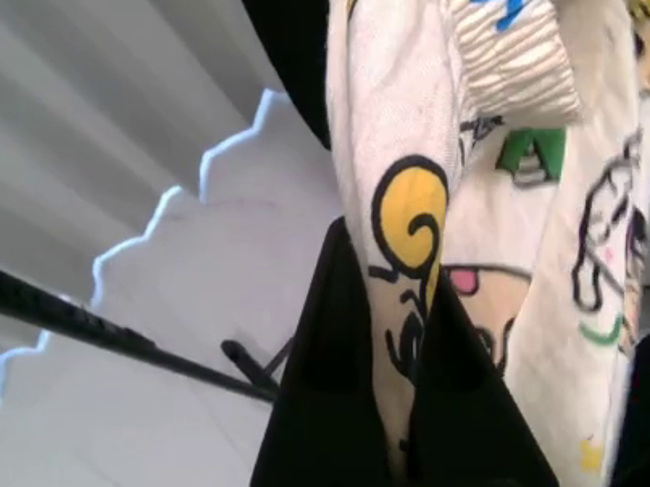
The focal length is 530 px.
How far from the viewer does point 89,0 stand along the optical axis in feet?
3.287

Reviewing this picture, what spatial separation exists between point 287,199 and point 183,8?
1.633 ft

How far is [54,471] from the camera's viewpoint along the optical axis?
121.7cm

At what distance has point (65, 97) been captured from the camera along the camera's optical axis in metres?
1.078

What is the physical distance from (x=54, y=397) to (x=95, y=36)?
2.851 ft

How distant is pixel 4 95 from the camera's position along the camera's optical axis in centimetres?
100.2

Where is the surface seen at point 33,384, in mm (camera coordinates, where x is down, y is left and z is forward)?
(362, 747, 1338)

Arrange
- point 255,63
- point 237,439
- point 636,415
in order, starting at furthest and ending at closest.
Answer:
1. point 255,63
2. point 237,439
3. point 636,415

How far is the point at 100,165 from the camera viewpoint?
1.224 meters

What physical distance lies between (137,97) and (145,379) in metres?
0.660

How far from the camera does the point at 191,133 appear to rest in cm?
134.7

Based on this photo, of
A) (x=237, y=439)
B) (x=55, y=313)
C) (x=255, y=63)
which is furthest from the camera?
(x=255, y=63)

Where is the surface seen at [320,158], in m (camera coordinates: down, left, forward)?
(-0.220, 0.011, 1.366)

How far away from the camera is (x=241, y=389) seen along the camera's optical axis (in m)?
0.960

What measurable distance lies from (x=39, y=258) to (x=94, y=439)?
44.6cm

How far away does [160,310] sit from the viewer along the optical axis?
52.21 inches

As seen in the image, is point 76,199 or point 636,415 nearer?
point 636,415

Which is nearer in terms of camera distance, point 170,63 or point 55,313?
point 55,313

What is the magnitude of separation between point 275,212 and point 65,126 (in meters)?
0.512

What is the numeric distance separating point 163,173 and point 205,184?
0.416 ft

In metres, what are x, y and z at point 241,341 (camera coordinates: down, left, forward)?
(0.226, 0.193, 1.218)

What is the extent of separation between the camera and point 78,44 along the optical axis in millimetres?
1034
